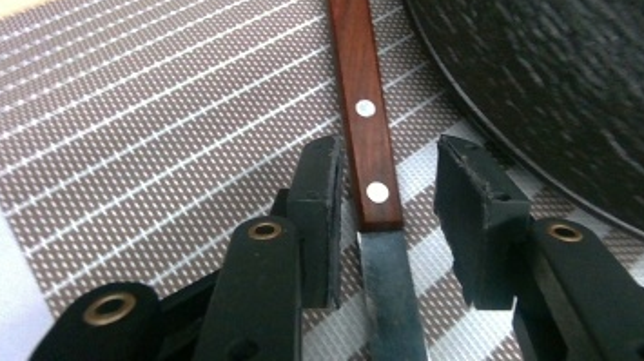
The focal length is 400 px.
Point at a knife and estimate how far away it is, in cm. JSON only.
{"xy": [396, 341], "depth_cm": 10.1}
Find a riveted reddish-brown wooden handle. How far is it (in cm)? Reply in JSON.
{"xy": [360, 77], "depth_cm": 12.9}
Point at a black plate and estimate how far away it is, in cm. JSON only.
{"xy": [575, 20], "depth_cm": 14.9}
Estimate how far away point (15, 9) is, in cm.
14.4
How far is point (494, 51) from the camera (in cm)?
12.9
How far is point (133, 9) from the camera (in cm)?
14.4
